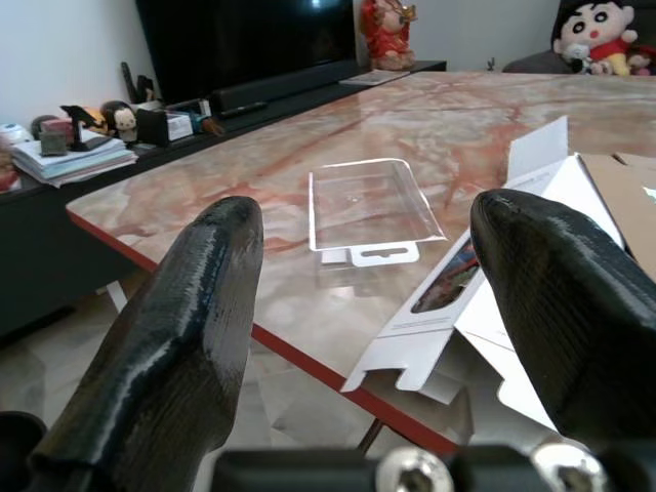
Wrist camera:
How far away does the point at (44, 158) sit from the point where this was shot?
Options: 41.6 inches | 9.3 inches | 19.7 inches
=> 41.6 inches
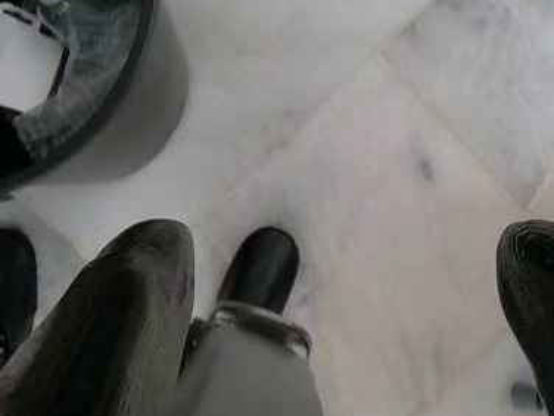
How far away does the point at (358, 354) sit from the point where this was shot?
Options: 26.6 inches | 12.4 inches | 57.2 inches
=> 26.6 inches
